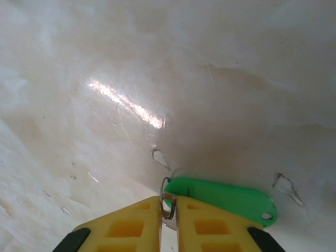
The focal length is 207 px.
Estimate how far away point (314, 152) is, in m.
0.07
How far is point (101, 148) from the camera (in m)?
0.10
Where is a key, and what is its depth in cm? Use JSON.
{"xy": [223, 198], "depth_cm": 8.8}
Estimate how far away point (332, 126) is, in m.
0.07
